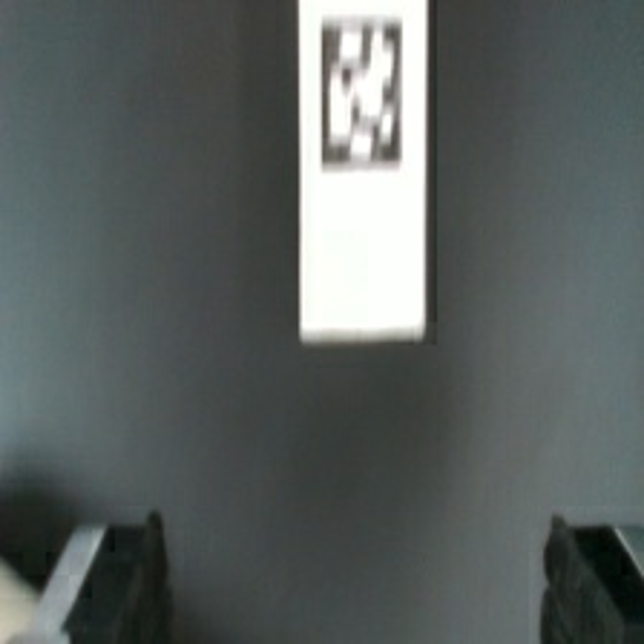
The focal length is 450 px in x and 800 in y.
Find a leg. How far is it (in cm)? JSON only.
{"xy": [366, 245], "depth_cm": 10.9}
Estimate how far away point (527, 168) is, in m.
0.142
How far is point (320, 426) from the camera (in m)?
0.140
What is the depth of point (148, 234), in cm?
13.8
